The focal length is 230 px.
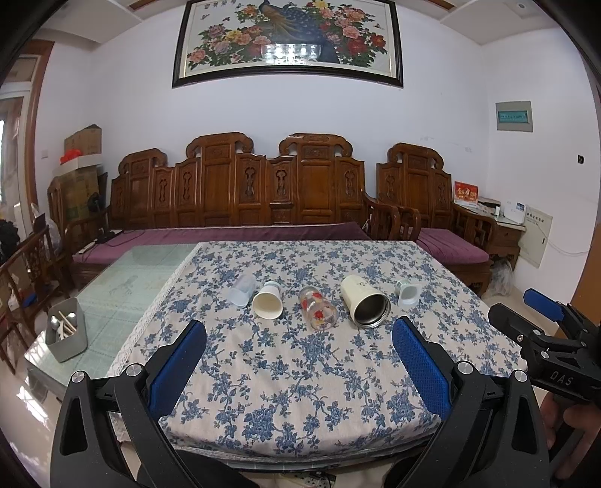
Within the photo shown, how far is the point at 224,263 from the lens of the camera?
0.77 metres

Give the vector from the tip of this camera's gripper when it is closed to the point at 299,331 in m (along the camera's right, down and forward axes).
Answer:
(-0.002, 0.133, 0.360)

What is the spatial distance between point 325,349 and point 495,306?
36.1 centimetres

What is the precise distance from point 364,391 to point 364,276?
423 mm

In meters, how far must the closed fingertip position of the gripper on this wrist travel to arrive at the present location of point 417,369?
0.07

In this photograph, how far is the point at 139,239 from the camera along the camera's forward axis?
1316 mm

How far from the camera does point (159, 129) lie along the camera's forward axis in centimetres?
139.9

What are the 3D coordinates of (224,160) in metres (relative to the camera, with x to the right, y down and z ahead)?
(-0.544, -0.682, 1.501)

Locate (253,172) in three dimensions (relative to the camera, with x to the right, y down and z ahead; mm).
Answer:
(-326, -583, 1535)

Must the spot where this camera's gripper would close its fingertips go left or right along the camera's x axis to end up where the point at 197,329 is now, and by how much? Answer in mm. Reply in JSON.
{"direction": "left", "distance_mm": 52}

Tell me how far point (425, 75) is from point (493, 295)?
1941mm

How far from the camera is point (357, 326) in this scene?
0.49 meters

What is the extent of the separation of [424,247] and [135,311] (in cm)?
134.6

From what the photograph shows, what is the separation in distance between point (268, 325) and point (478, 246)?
154.8 centimetres

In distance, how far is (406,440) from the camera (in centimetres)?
27.6

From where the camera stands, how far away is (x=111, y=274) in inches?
26.51

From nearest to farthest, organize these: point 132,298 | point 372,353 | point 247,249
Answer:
point 372,353 < point 132,298 < point 247,249

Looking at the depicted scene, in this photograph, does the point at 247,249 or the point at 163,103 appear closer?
the point at 247,249

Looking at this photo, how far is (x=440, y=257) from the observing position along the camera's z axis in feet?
3.63

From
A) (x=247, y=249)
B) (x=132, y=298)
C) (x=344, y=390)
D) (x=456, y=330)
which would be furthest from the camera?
(x=247, y=249)

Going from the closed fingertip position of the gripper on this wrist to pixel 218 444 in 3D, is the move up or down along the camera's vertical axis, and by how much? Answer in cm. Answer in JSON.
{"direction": "down", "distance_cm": 24.8}

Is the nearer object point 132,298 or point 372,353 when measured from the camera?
point 372,353

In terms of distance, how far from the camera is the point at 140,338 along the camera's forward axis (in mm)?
415

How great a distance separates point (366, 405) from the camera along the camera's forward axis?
312 mm

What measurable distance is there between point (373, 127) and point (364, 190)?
1.687 feet

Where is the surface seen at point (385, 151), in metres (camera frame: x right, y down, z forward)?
(0.658, -0.795, 1.556)

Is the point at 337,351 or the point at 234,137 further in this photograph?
the point at 234,137
